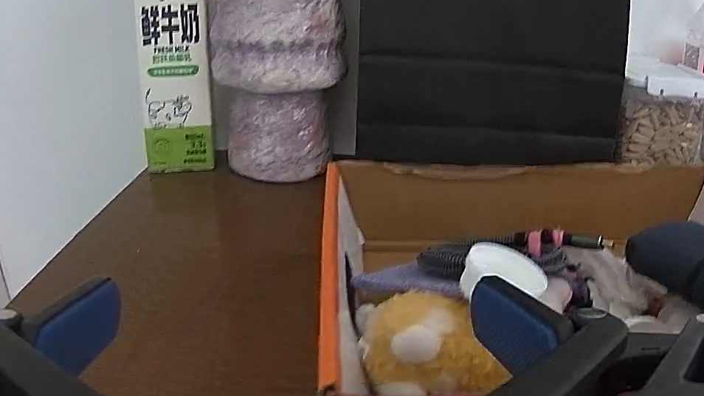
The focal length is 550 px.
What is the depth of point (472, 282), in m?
0.228
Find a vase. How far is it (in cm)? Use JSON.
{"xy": [277, 57], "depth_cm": 48.9}
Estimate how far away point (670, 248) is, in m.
0.263
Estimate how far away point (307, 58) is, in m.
0.494
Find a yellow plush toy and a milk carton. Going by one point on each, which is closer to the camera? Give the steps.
Yellow plush toy: pixel (420, 349), depth ≈ 23.3 cm
Milk carton: pixel (174, 60), depth ≈ 53.5 cm
Depths: 23.3 < 53.5
Closer to the camera: yellow plush toy
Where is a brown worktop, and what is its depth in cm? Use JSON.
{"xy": [198, 278], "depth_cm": 38.0}
